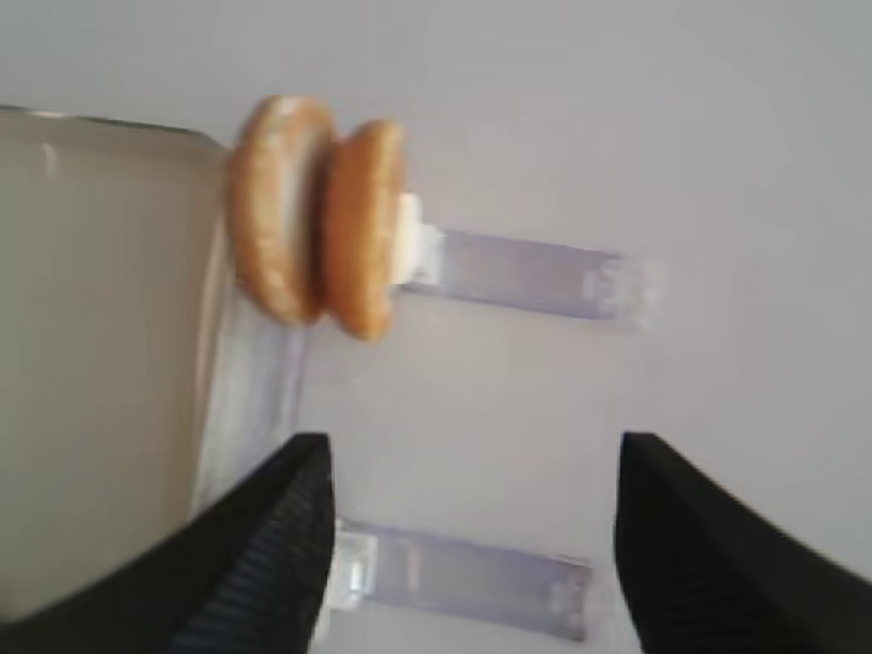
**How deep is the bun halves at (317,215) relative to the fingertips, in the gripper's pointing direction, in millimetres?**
about 182 mm

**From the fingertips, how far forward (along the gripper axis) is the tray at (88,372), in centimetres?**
about 22 cm

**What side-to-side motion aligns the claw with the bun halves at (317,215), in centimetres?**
left 6 cm

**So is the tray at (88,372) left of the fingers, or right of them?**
left

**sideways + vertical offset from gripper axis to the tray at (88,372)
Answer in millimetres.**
left 189 mm, down 82 mm

